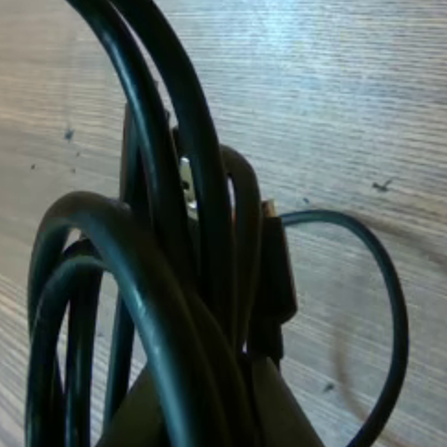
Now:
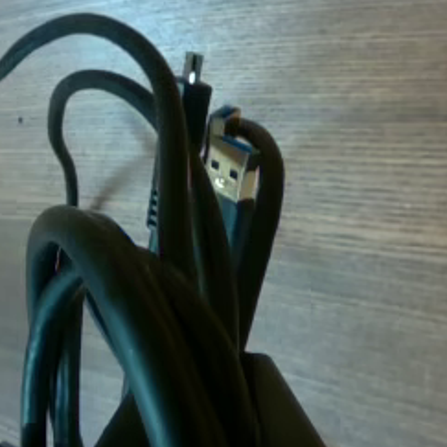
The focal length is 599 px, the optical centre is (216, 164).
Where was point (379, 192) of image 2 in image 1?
out of view
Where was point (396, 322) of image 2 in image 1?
out of view
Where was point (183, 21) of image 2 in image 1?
out of view
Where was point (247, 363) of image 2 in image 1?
on the gripper
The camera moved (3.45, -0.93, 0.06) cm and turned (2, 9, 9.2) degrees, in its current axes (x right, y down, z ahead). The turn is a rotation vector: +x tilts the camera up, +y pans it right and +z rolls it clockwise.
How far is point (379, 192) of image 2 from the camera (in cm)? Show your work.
In image 1: out of view, so can't triangulate
Depth by eye ≈ 22.8 cm
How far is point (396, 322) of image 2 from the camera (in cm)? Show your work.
In image 1: out of view, so can't triangulate
Depth by eye ≈ 23.0 cm
